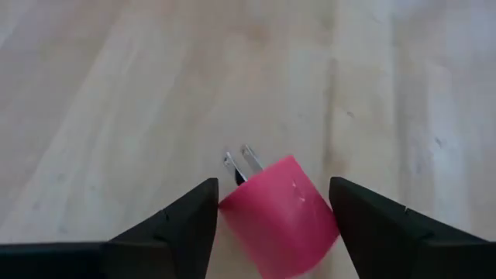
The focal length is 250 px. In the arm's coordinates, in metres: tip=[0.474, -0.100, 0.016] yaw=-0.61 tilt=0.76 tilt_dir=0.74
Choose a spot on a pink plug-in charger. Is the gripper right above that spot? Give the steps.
Pink plug-in charger: at (280, 213)
Going straight down, the gripper lands at: (273, 185)
Offset right in the image ≈ -0.001 m
Offset up in the image ≈ -0.013 m
Image right, in the arm's axes = (cos(yaw), sin(yaw)) = (cos(-0.61), sin(-0.61)) = (0.820, -0.573)
Image up, in the arm's axes = (-sin(yaw), cos(yaw)) = (0.573, 0.820)
Move = offset right · image right + offset up · image up = -0.001 · (0.820, -0.573) + (-0.013) · (0.573, 0.820) = (-0.008, -0.010) m
New position = tip + move = (0.474, -0.100) + (-0.008, -0.010) = (0.466, -0.110) m
Length of the move = √((-0.008)² + (-0.010)²) = 0.013 m
Lined up (within 0.02 m)? 0.013 < 0.02, so yes
